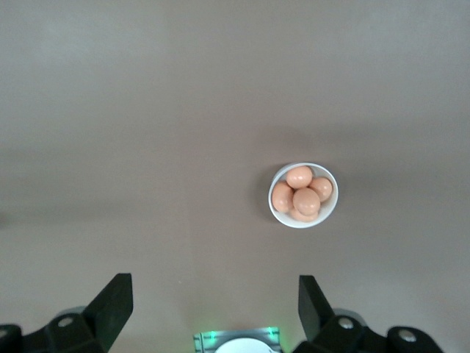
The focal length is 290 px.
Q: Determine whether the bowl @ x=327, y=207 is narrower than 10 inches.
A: yes
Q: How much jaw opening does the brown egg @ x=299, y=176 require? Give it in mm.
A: 43 millimeters
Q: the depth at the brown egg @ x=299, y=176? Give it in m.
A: 0.459 meters.
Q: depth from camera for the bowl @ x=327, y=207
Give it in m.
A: I'd estimate 0.490 meters.
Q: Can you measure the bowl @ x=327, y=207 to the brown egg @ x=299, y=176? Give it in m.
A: Roughly 0.083 meters in a straight line.
